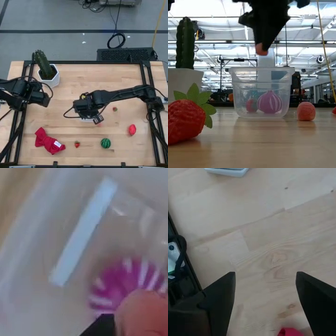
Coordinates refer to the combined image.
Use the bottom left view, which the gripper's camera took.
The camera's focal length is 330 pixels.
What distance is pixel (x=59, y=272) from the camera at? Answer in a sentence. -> I'd estimate 23.8 cm.
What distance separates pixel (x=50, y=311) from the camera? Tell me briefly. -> Maybe 24.4 cm.
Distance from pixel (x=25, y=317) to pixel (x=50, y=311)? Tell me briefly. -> Just about 1.8 cm.
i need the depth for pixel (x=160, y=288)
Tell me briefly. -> Roughly 21.1 cm.
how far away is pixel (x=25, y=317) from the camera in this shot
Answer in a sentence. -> That's 24.4 cm.
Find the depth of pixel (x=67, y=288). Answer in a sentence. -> It's roughly 24.1 cm from the lens.
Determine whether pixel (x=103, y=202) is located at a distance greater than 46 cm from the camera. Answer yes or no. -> no
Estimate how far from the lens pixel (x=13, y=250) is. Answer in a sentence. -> Pixel (x=13, y=250) sits about 23.4 cm away.
